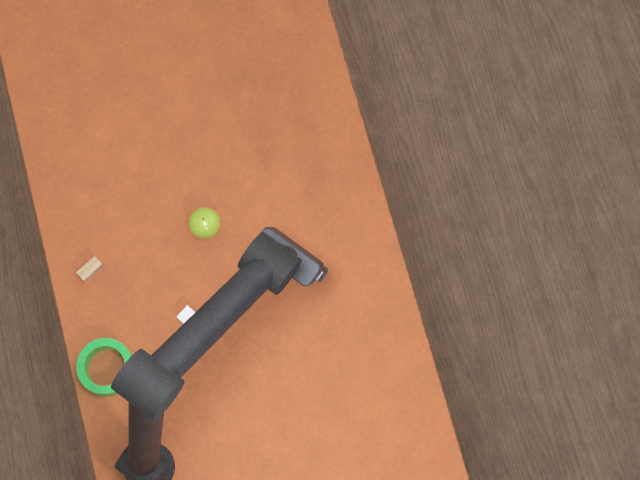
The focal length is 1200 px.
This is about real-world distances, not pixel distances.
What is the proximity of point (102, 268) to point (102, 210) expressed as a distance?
11.9cm

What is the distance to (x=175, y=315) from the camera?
2348 millimetres

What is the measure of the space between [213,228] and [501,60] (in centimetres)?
126.0

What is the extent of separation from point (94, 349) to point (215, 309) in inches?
21.81

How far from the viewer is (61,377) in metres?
3.057

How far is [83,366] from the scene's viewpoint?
2.273 meters

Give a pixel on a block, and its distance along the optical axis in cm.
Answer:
(90, 269), 234.0 cm

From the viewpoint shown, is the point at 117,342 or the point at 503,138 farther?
the point at 503,138

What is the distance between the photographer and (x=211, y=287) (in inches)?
92.99

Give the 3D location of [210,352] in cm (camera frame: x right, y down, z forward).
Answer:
(-21.2, 21.8, 233.2)

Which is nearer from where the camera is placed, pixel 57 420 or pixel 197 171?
pixel 197 171

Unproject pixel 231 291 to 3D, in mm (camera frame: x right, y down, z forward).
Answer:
(-136, 79, 1844)

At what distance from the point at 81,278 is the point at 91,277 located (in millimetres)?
26

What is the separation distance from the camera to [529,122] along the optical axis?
3238 millimetres

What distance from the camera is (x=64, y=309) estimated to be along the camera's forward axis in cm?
234.7

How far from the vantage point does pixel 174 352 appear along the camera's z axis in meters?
1.742

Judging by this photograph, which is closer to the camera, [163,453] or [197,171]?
[163,453]

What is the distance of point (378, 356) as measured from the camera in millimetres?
2336
